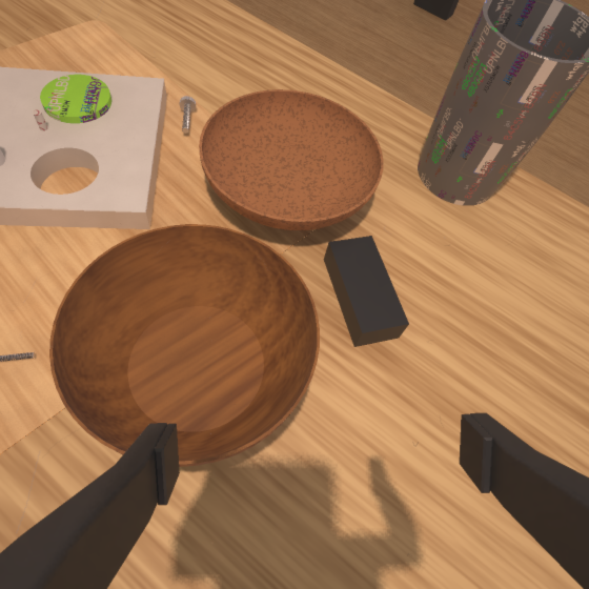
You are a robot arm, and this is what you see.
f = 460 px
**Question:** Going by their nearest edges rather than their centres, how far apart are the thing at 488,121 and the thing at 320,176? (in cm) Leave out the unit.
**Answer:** 4.6

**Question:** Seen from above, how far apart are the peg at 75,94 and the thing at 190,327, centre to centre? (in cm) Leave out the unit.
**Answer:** 24.7

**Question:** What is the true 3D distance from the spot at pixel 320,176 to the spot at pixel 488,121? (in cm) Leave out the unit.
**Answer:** 13.0

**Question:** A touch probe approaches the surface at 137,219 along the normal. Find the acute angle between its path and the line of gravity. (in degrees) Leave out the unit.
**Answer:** 90

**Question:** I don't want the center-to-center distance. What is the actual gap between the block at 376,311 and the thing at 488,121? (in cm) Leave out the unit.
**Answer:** 9.3

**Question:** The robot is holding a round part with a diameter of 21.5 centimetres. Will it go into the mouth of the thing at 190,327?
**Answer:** no

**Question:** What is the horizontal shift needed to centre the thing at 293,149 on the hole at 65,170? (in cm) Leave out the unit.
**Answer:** 16.7

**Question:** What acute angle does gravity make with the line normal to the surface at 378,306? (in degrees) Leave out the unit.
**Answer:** 0

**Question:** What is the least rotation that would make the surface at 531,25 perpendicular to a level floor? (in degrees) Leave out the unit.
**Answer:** 0

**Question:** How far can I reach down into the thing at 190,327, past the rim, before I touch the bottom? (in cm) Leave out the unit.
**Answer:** 5.3

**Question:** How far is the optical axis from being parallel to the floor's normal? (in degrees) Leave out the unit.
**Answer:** 31

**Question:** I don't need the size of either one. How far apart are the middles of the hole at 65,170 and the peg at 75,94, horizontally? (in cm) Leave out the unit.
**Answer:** 7.6

